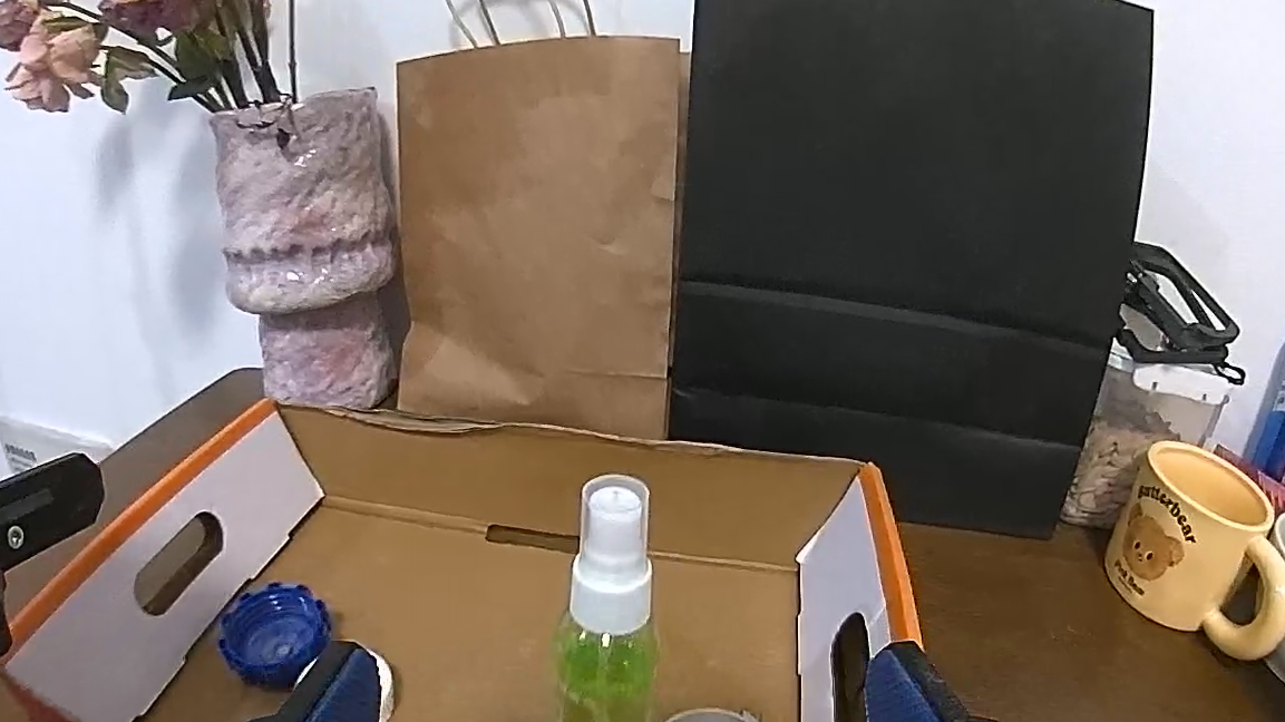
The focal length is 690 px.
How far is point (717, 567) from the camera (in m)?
0.348
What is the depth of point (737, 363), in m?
0.375
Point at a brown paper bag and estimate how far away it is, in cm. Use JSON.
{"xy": [537, 156], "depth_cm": 39.3}
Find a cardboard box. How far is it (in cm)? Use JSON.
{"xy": [432, 534], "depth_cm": 36.5}
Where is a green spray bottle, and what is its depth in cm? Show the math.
Pixel: (606, 649)
Endpoints: (555, 641), (656, 641)
Apparent size = 656 − 555 = 101 px
Real size ≈ 3.0 cm
Distance from the camera = focal length × real size / apparent size = 690 × 3.0 / 101 = 20.5 cm
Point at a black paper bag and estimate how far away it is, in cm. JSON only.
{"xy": [922, 136], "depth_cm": 29.4}
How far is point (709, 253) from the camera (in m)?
0.352
